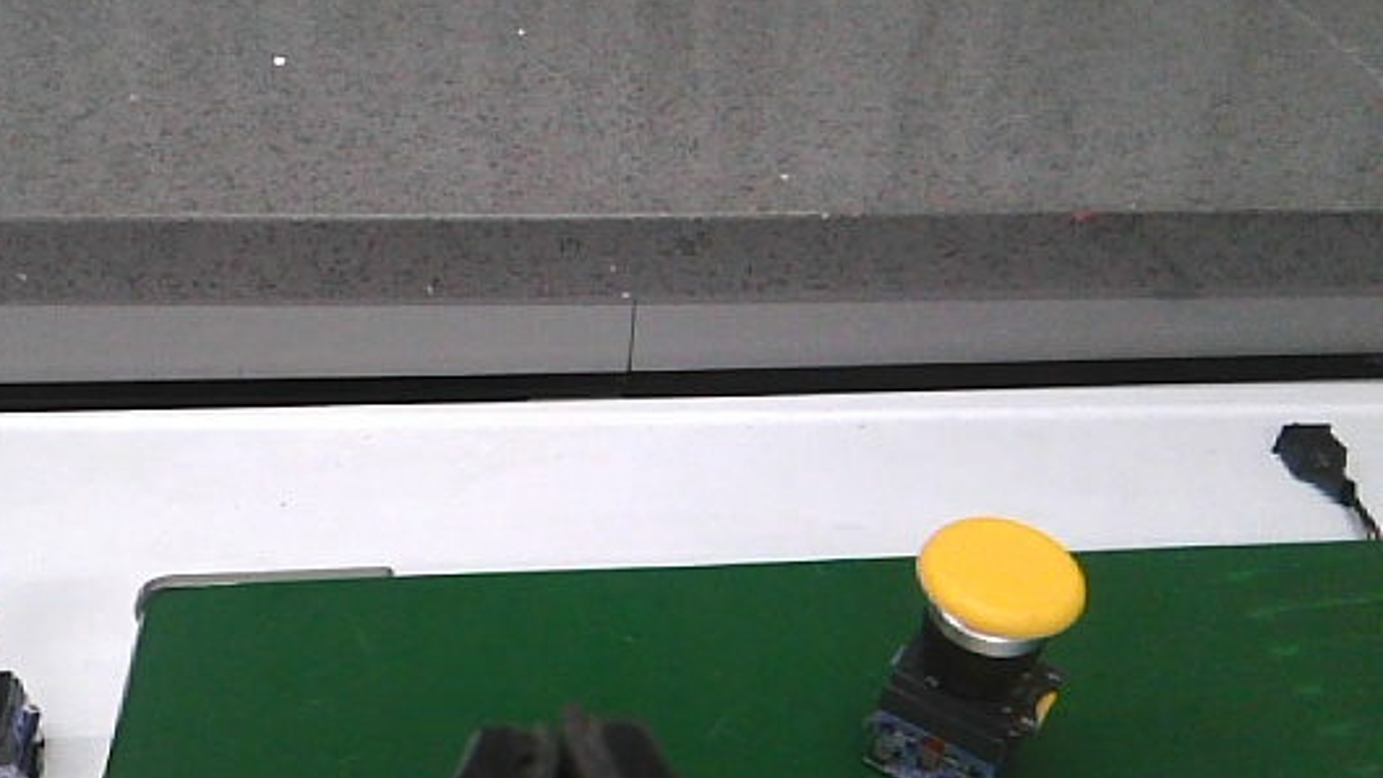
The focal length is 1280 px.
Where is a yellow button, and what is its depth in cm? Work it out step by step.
Position in the image: (992, 573)
Edges: (920, 570), (1084, 585)
Span in the image = √((1084 - 920)² + (585 - 570)²) = 165 px
Real span ≈ 3.9 cm
Depth = focal length × real span / span in the image = 1280 × 3.9 / 165 = 30.3 cm
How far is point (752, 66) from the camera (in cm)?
64.0
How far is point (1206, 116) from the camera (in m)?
0.602
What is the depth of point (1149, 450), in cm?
56.9
